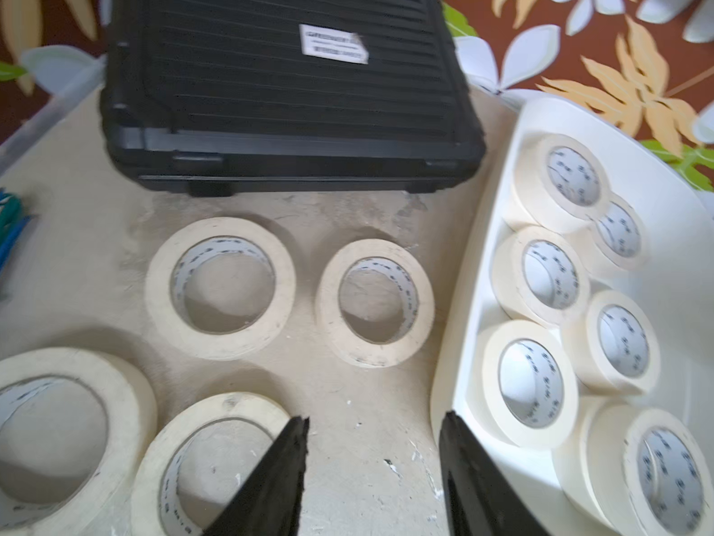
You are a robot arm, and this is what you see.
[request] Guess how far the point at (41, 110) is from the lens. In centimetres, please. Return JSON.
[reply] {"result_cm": 34}
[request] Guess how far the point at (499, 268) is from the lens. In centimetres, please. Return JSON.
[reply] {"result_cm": 35}
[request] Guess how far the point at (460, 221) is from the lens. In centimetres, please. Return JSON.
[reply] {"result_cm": 38}
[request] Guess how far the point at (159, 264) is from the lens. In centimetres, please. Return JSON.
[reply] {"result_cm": 26}
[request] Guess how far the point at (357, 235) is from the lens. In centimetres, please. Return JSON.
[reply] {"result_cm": 34}
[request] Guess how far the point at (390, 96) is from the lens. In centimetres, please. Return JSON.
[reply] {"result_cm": 32}
